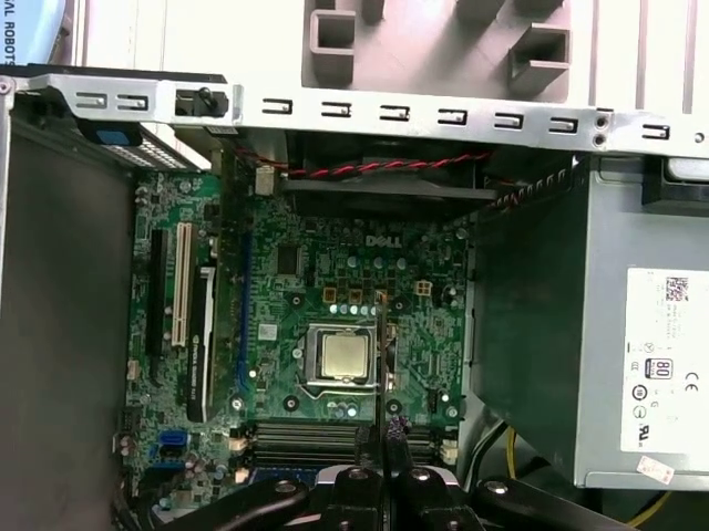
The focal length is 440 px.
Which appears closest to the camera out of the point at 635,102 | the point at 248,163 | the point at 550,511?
the point at 550,511

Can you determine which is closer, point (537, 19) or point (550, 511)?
point (550, 511)

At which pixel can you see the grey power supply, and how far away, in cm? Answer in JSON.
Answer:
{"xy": [598, 333], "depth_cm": 18.4}

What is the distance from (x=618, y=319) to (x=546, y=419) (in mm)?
61

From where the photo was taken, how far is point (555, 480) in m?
0.338

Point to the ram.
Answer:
(379, 354)

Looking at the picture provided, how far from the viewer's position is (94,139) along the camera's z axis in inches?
7.70

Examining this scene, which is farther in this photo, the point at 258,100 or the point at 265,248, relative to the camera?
the point at 265,248

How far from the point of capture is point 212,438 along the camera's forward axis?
0.317 meters

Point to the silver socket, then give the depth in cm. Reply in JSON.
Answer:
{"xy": [345, 356], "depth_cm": 31.6}

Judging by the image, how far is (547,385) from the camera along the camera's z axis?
0.692 ft

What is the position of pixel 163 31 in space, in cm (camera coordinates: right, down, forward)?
(-14.4, -18.2, 32.9)

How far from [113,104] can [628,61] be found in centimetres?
37.2

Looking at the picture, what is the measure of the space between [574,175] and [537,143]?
3.8 centimetres

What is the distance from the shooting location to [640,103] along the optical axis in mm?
344

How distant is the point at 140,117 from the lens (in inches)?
6.39

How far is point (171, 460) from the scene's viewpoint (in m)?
0.312

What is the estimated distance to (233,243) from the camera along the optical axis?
27.1cm

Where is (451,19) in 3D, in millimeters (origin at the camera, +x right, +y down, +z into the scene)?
(75, -193, 333)

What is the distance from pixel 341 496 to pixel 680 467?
0.167m
